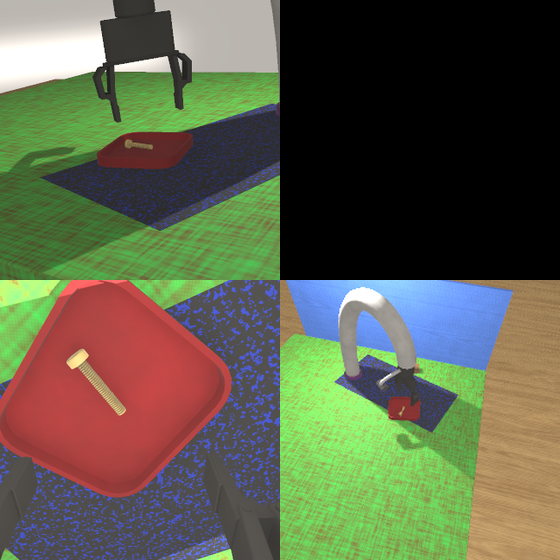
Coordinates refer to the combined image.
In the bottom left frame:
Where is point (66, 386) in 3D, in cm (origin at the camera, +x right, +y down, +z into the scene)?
(-5.5, -2.5, 20.3)

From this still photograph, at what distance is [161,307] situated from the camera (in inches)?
7.20

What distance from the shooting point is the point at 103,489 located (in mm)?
241

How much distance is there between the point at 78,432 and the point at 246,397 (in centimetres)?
14.1

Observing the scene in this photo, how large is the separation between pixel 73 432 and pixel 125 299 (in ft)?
0.36

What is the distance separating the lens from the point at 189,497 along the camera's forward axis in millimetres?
274

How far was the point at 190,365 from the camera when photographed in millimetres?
201

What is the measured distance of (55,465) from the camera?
22.5cm

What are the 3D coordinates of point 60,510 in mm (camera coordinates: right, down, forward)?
(-79, 90, 271)

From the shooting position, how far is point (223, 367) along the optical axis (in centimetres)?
19.0

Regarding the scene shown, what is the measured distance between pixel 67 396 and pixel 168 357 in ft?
0.27

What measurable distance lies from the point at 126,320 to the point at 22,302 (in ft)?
0.22

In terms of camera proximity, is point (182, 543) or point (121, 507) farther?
point (182, 543)

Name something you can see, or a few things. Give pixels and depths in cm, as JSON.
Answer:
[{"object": "bolt", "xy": [94, 379], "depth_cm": 19.1}, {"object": "tray", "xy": [132, 369], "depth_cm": 20.0}]

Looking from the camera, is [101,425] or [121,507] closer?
[101,425]

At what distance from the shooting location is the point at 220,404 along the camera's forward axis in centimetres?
20.4

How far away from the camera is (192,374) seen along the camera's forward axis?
0.671 ft
